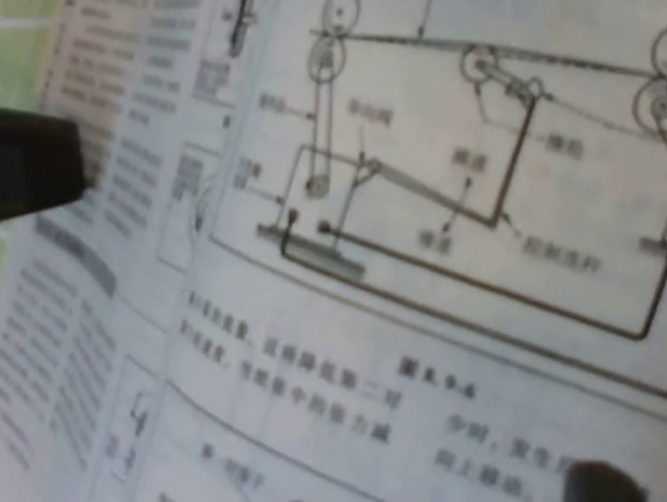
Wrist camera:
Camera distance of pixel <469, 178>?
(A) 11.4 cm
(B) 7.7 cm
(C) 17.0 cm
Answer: (C) 17.0 cm
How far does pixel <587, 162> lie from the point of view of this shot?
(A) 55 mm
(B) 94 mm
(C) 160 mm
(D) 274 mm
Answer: (C) 160 mm
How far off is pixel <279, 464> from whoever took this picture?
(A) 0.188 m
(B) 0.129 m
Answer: (A) 0.188 m
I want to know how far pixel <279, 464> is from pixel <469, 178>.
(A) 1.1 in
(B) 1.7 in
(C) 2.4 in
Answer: (C) 2.4 in
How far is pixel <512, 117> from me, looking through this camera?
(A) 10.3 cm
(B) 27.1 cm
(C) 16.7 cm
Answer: (C) 16.7 cm
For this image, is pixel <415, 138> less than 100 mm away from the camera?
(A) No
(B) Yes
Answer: (A) No
